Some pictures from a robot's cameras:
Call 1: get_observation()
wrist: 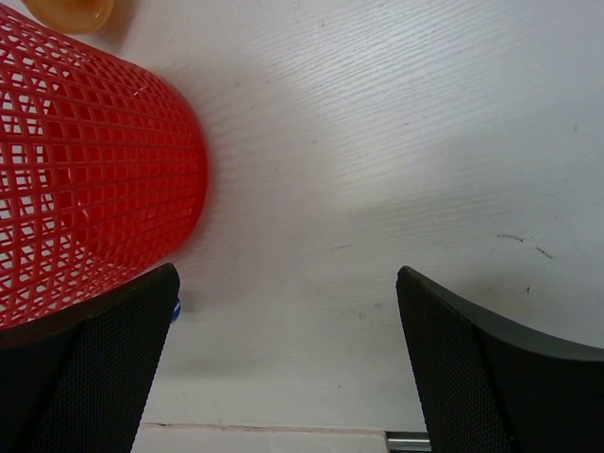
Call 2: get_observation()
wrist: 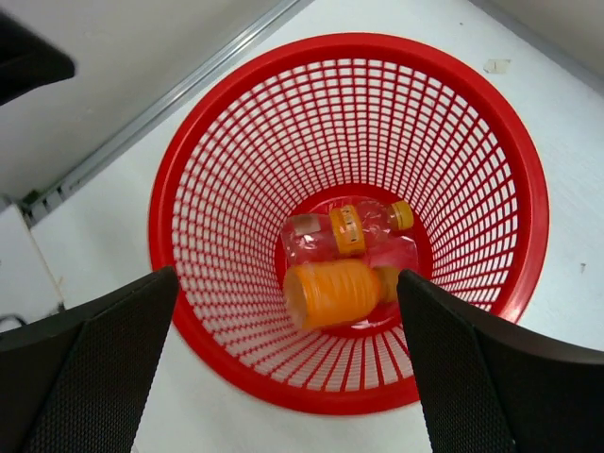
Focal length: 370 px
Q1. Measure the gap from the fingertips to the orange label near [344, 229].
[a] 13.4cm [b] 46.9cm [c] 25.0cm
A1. c

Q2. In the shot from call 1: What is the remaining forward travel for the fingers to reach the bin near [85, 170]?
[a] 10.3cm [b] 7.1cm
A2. b

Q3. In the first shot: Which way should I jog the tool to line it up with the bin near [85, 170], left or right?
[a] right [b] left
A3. b

